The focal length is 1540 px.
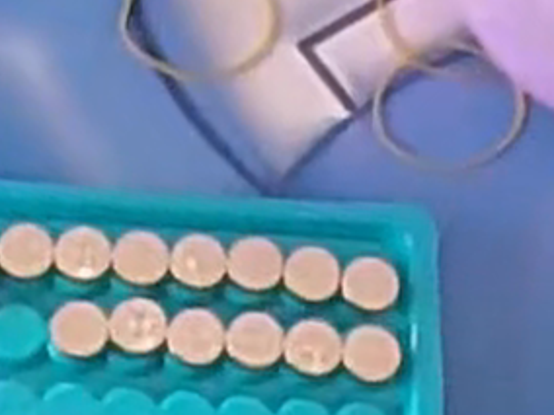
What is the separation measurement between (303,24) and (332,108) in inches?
0.84

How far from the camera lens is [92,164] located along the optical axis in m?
0.329

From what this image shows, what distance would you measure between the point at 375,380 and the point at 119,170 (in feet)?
0.237

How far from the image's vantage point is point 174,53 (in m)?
0.342

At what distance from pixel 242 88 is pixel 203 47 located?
0.013 metres

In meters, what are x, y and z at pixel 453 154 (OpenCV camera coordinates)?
(0.038, -0.011, 0.341)

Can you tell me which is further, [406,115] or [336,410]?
[406,115]

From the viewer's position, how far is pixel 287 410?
1.001 ft

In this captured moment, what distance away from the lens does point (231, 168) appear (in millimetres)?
334

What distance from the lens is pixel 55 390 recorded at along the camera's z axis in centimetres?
29.9

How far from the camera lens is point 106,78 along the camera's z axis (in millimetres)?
337

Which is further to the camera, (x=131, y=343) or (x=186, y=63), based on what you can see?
(x=186, y=63)

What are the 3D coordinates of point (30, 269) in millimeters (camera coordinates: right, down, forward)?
(-49, 12, 302)

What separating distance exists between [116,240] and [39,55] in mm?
53

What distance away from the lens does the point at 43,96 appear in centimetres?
33.2

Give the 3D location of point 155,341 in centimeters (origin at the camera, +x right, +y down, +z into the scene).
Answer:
(-2.4, 2.6, 30.2)

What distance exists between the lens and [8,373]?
0.298 m

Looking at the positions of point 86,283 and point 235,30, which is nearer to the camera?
point 86,283

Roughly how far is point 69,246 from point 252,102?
0.059m

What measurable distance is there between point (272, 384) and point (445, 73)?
0.087 meters

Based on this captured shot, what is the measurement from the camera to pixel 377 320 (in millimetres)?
311
